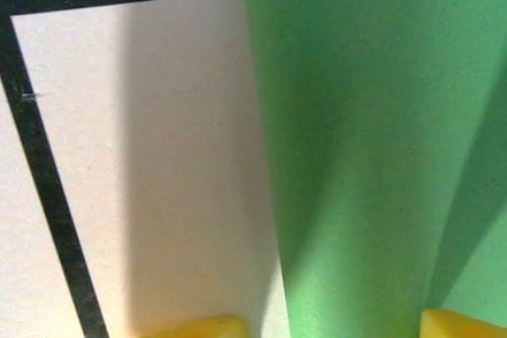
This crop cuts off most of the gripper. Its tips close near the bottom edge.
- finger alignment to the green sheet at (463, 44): 2.5 cm right, 5.5 cm up
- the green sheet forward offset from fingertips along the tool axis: 1.6 cm
